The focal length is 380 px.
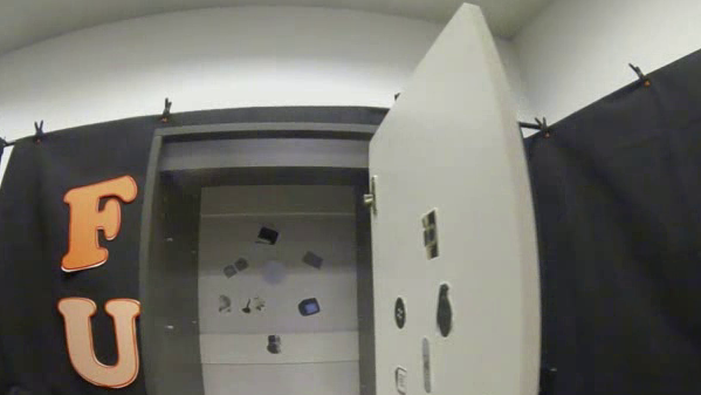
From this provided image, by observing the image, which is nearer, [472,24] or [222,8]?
[472,24]

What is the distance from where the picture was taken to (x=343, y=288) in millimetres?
799

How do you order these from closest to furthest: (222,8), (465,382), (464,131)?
1. (465,382)
2. (464,131)
3. (222,8)

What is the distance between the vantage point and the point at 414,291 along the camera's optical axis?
1.184ft

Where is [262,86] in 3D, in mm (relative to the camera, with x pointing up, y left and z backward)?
(606, 396, -1685)

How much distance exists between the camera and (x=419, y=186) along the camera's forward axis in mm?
366

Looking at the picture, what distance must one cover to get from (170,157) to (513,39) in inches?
90.03

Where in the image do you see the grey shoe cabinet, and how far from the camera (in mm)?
[173, 318], 562 mm

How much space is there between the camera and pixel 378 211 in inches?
21.09

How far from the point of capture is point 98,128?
3.557ft

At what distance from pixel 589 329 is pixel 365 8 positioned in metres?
2.13

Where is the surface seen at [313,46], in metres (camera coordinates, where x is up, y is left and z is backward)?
(0.901, 0.189, -1.825)

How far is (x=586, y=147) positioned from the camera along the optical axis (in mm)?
1098

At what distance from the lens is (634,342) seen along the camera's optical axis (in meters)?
0.77

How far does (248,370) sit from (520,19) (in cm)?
244.7

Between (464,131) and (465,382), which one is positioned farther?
(464,131)

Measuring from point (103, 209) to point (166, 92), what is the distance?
87.3cm

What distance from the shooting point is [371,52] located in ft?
6.14
